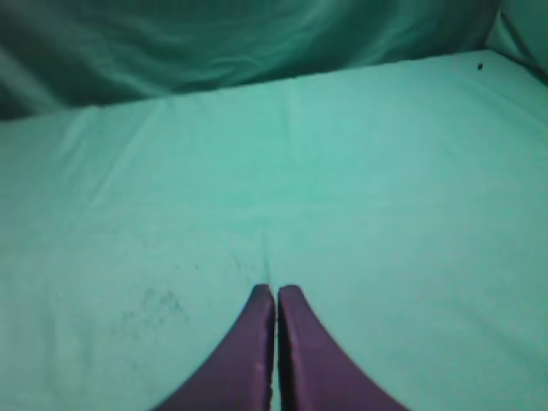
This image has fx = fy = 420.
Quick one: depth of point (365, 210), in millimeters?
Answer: 389 millimeters
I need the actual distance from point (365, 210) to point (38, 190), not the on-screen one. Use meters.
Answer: 0.42 meters
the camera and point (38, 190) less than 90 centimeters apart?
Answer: Yep
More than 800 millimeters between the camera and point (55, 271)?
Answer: Nope
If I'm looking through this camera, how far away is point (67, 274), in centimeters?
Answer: 39 centimeters
